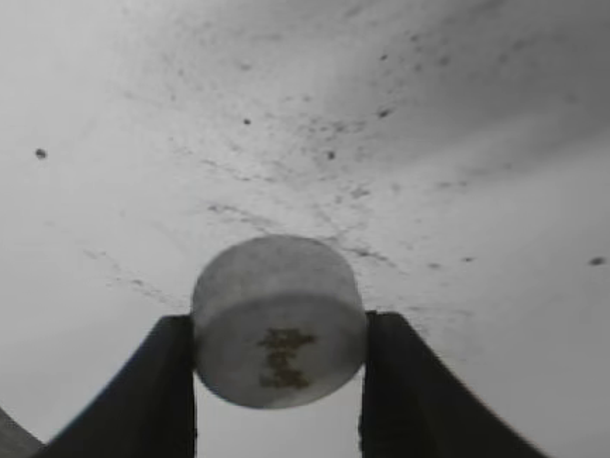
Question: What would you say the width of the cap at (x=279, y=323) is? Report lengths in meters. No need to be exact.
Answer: 0.03

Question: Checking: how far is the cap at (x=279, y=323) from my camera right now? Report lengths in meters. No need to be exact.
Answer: 0.11

